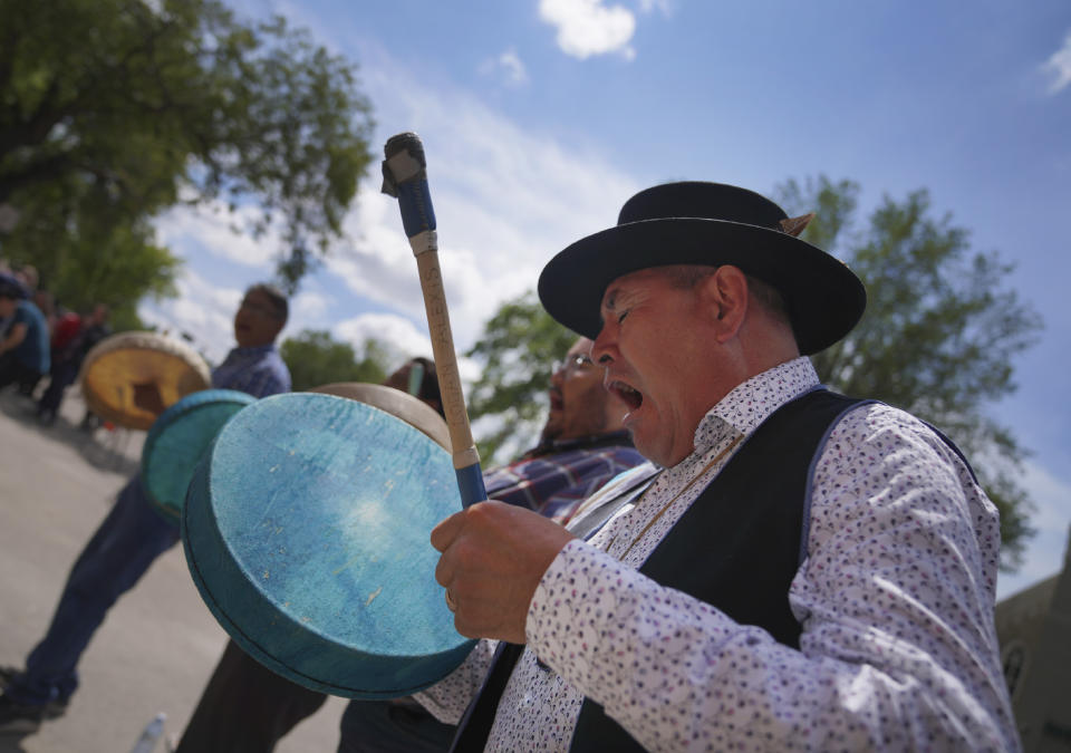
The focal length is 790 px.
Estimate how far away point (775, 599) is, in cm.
66.3
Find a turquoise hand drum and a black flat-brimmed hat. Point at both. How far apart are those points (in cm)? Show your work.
Turquoise hand drum: pixel (327, 544), depth ≈ 82.3 cm
Black flat-brimmed hat: pixel (713, 244), depth ≈ 88.5 cm
Gap across the image ≈ 52.7 cm
Depth gap = 88.5 - 82.3 = 6.2 cm
Distance = sqrt(gap across the image^2 + depth gap^2) = sqrt(52.7^2 + 6.2^2) = 53.1 cm
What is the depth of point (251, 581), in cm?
73.3
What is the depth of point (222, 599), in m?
0.75
